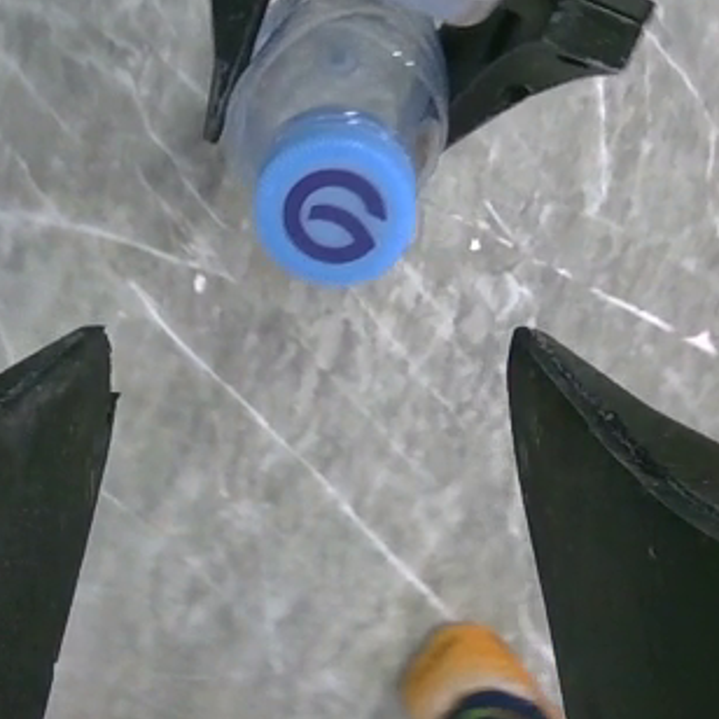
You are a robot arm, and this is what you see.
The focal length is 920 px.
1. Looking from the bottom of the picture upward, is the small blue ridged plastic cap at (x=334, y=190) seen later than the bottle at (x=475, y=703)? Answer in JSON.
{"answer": "yes"}
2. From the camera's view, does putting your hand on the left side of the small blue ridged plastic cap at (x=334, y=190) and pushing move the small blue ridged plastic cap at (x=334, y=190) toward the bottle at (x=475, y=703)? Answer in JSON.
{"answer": "yes"}
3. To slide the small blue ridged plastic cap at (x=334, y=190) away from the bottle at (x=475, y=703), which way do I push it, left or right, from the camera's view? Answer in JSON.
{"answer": "left"}
